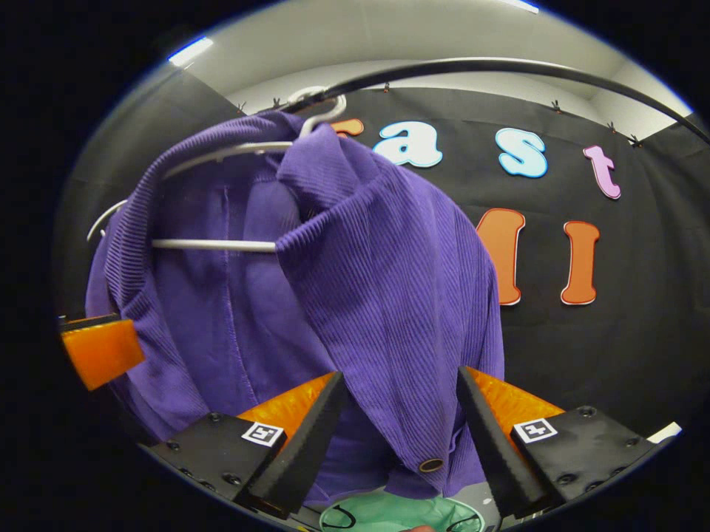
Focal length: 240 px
**Question:** What depth does the camera see the surface at (x=452, y=140) at? [millimeters]
**Answer:** It's 672 mm away.

**Question:** How much distance separates the camera from the surface at (x=231, y=233)? [millimeters]
**Answer:** Depth: 188 mm.

**Question:** What distance is the surface at (x=363, y=129) from the camera at? [millimeters]
**Answer:** 773 mm.

**Question:** what depth is the surface at (x=379, y=242) at
[millimeters]
**Answer:** About 176 mm from the camera.

**Question:** What depth would a depth sensor at the camera report for the surface at (x=293, y=431)? [millimeters]
**Answer:** Roughly 75 mm from the viewpoint.

**Question:** How far is the surface at (x=416, y=111) from where the picture was taken? [millimeters]
**Answer:** 726 mm, roughly.

**Question:** I want to know how far the surface at (x=458, y=263) is from the camera. [millimeters]
**Answer:** I'd say 194 mm.

